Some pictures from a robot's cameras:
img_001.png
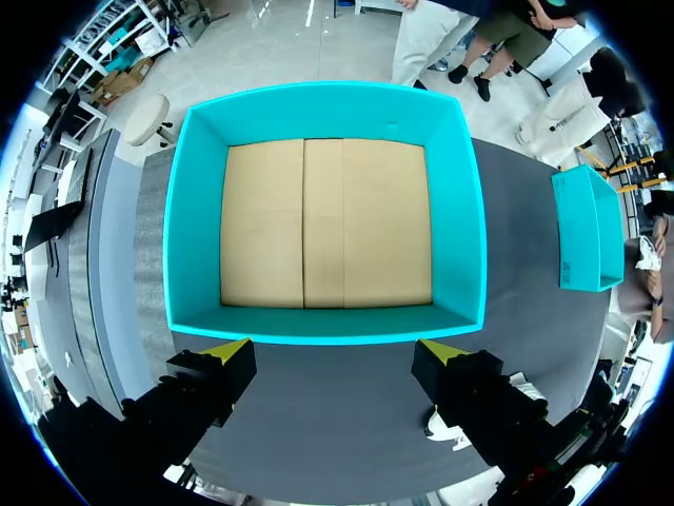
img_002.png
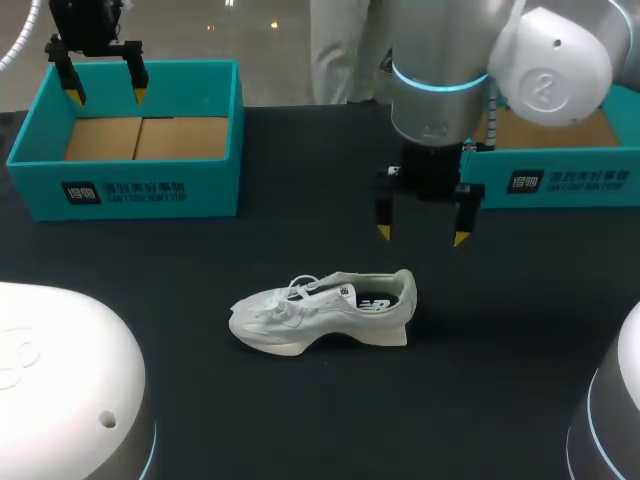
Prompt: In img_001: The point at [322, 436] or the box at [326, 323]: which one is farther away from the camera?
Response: The point at [322, 436].

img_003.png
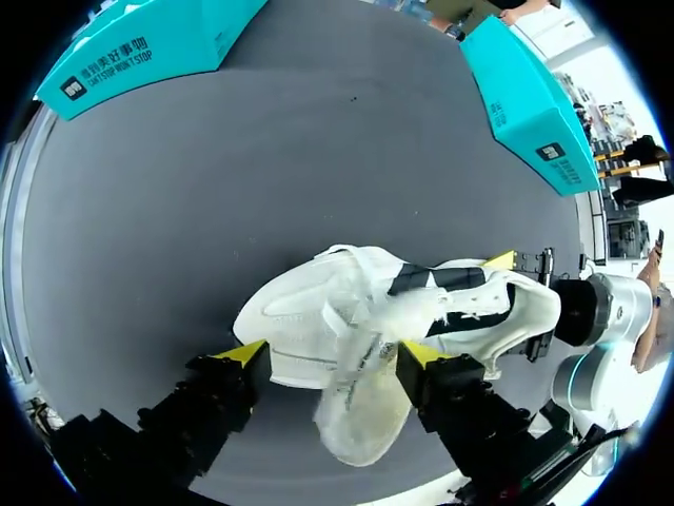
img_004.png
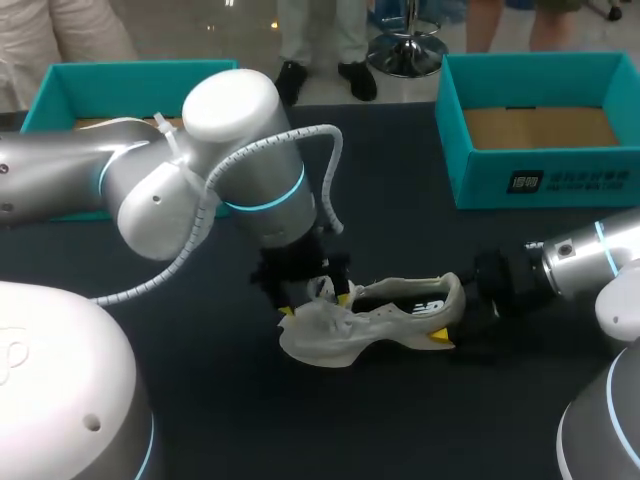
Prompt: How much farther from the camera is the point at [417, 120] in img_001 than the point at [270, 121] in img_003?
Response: 0.086 m.

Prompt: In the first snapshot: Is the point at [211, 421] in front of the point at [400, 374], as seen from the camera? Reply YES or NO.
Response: YES.

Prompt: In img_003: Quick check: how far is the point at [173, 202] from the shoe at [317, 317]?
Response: About 0.171 m.

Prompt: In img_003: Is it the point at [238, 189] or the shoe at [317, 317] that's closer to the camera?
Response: The shoe at [317, 317].

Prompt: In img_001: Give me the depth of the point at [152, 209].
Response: About 0.347 m.

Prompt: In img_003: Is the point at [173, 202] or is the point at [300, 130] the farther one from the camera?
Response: The point at [300, 130].

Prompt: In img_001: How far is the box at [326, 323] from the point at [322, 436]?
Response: About 0.298 m.

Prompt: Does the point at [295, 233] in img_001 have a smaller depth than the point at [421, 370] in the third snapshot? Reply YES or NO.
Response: NO.

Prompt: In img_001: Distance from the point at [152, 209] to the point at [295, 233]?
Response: About 0.335 m.

